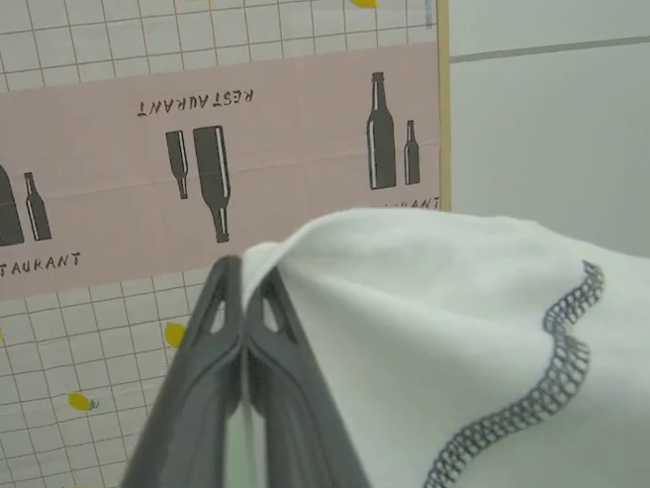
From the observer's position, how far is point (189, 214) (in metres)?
0.73

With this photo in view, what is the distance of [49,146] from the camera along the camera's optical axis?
2.073 feet

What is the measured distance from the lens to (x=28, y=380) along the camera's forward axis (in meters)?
0.71

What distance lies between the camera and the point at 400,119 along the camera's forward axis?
800 mm

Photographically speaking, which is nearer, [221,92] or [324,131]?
[221,92]

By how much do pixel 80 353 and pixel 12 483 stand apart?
0.28m

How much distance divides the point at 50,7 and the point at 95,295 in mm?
423

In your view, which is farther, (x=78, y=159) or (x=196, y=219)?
(x=196, y=219)

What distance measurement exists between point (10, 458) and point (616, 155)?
135.2 cm

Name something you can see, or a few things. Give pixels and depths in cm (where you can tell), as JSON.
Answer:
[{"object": "plain pale wall", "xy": [634, 96], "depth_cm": 114.3}, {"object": "garment", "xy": [584, 413]}]

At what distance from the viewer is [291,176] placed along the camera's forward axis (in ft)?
2.52

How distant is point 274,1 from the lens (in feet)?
2.25

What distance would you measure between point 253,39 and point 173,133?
179 mm

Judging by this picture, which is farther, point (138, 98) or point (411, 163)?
point (411, 163)

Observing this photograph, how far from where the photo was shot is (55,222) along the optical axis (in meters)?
0.66

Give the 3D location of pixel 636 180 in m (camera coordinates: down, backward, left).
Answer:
(-0.142, -1.202, -0.679)

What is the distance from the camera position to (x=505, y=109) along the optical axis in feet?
3.44

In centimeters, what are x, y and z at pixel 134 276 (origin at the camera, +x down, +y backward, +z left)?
(5.1, -72.2, 29.9)
